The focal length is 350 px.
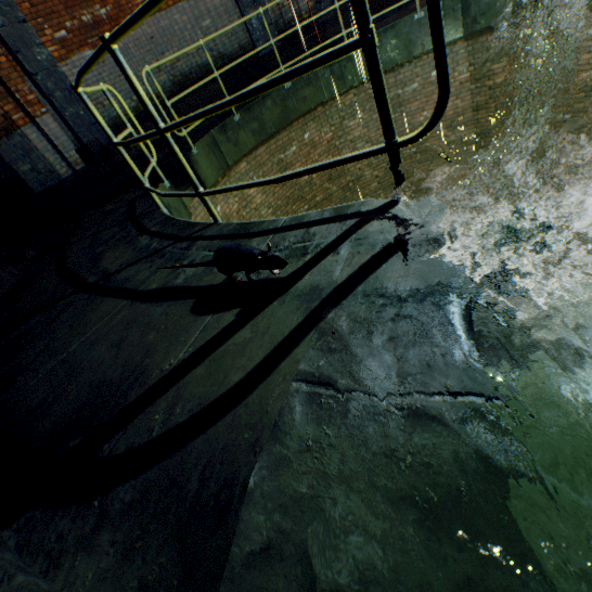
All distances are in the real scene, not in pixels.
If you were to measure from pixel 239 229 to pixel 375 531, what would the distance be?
2.00m

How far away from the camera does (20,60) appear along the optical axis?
6.86 meters

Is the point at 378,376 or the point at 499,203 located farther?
the point at 499,203

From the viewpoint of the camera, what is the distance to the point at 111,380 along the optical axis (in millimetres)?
1659

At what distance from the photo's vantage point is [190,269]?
7.41 feet

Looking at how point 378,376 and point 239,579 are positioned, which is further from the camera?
point 378,376

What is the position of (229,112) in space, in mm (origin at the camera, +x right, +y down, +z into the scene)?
(-1413, -3867, 7502)

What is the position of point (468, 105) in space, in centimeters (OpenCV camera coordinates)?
(390, -427, 807)

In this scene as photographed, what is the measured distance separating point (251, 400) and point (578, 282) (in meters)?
1.51

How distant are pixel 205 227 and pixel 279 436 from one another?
206cm

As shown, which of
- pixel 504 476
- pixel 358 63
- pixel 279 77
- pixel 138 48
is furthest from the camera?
pixel 138 48

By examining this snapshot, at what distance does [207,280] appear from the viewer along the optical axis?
2.04 meters

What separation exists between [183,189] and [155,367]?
523 cm

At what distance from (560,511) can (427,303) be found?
0.71 meters

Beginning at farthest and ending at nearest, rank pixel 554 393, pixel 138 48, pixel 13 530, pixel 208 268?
pixel 138 48 → pixel 208 268 → pixel 13 530 → pixel 554 393

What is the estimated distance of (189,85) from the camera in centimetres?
945

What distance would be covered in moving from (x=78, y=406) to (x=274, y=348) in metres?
1.02

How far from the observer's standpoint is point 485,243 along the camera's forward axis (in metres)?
10.2

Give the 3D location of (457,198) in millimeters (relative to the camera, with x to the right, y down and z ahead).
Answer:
(4336, -2595, 9522)

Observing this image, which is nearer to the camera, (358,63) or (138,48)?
(358,63)

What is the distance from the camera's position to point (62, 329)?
93.9 inches

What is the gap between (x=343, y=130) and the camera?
28.2 feet

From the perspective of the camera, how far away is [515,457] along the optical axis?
958mm
